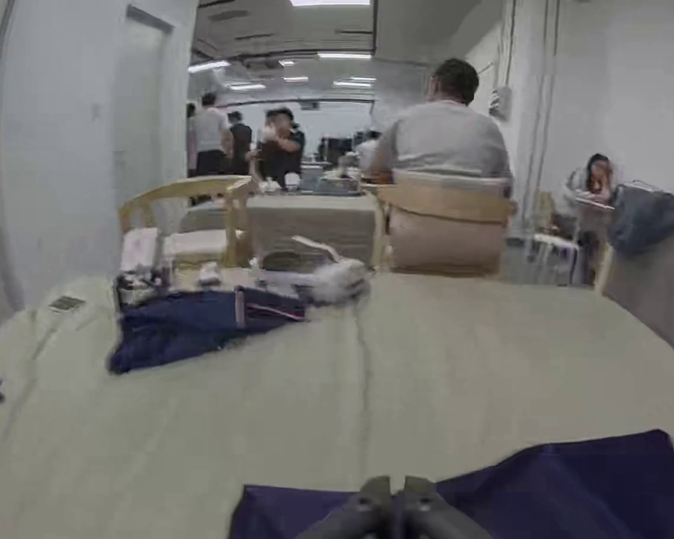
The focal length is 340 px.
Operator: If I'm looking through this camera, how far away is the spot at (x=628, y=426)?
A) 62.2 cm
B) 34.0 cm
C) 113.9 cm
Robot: B)
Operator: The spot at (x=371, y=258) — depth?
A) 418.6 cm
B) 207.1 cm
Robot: B)
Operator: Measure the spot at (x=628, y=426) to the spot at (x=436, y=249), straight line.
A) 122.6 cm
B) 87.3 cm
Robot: B)
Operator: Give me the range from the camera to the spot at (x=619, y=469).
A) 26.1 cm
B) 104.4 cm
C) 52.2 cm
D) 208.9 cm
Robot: A)
